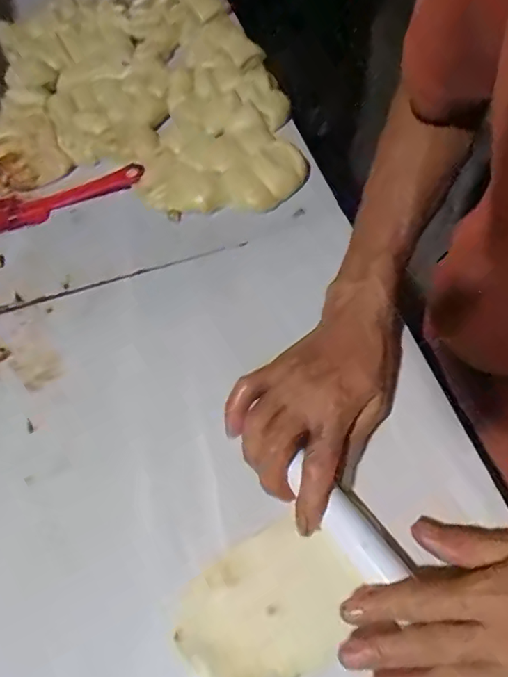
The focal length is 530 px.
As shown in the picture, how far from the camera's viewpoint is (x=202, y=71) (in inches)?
25.54

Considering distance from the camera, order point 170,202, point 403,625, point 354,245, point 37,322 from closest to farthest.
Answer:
point 403,625
point 354,245
point 37,322
point 170,202

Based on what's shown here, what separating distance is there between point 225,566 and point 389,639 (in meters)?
0.109

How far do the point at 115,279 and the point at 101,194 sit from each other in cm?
11.4

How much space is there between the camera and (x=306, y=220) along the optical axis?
50.6 centimetres

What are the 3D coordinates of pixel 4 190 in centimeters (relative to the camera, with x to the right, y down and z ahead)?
(-26.8, -15.9, 57.2)

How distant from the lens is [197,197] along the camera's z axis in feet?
1.743

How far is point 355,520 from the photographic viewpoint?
1.082 ft

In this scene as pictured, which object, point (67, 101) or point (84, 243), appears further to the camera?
point (67, 101)

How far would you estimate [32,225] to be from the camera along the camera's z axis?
54.4 cm

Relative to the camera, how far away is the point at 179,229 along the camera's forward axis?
517mm

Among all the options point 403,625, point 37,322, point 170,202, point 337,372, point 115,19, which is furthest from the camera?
point 115,19

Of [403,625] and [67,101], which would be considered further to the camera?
[67,101]

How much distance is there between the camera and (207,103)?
60.4 cm

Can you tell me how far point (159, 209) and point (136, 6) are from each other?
40.9 centimetres

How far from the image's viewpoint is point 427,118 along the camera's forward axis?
0.389 m

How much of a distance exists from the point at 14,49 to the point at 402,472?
729 mm

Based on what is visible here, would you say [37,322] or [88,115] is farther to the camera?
[88,115]

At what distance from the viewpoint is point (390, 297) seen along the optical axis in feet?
1.218

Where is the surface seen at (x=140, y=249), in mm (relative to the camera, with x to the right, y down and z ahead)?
(-109, -85, 509)

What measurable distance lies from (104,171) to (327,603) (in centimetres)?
46.9

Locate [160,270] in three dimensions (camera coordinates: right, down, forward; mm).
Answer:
(-88, -65, 499)

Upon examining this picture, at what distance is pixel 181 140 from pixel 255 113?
9.0 cm
